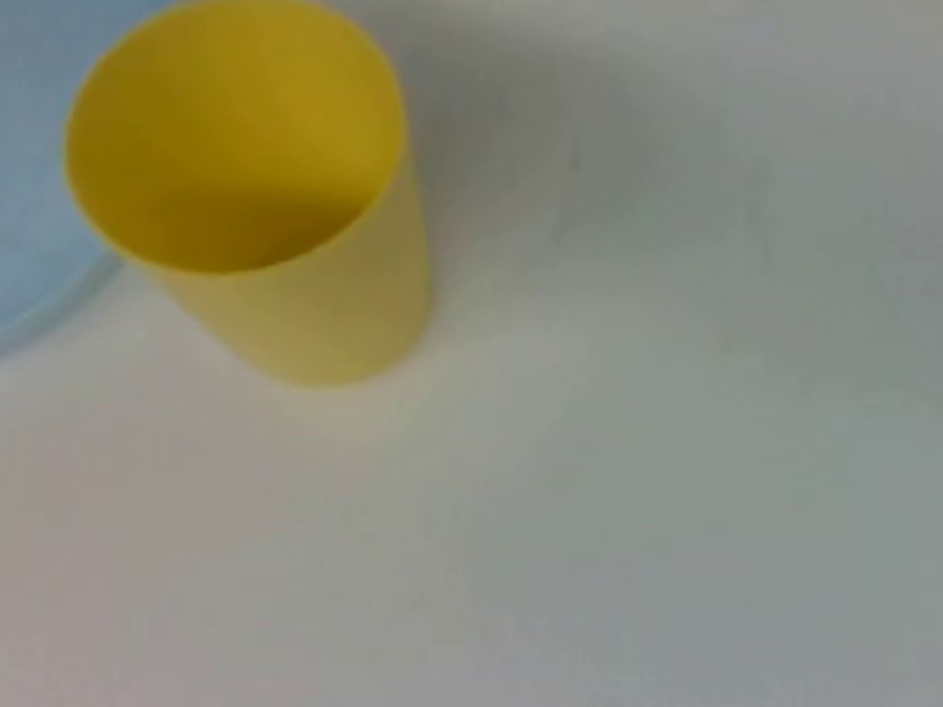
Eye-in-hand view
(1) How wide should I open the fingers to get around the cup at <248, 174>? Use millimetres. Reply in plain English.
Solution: To fit around the cup at <248, 174>, the fingers should spread 106 millimetres.
